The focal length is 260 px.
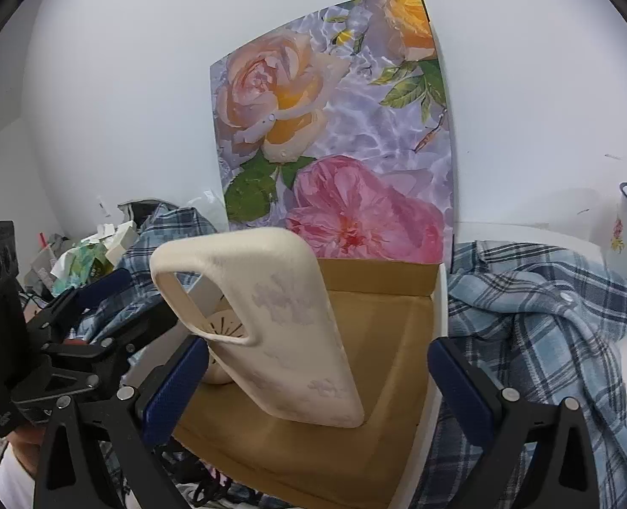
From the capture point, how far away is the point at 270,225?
32.6 cm

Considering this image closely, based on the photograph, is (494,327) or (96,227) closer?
(494,327)

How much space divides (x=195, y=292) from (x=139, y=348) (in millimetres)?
156

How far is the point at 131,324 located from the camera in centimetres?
11.0

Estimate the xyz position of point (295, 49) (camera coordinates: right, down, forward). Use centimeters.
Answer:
(-2.1, -22.8, 22.3)

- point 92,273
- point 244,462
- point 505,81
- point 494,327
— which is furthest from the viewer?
point 92,273

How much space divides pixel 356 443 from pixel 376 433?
0.01 meters

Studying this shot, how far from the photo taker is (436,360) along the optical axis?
9.5 cm

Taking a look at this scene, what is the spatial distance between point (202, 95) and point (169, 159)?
18.4 centimetres

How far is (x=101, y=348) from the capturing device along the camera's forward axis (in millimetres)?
88

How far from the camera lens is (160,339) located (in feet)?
0.71

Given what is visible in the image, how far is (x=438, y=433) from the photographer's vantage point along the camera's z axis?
120 millimetres

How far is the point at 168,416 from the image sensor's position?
0.07 metres

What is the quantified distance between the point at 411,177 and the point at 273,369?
0.19 meters

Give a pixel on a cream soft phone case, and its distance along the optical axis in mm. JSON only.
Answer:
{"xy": [283, 330], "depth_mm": 94}

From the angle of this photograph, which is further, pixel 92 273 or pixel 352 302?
pixel 92 273

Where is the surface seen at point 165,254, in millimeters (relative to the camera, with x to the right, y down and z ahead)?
(-58, 0, 91)

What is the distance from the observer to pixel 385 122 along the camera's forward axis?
0.21m
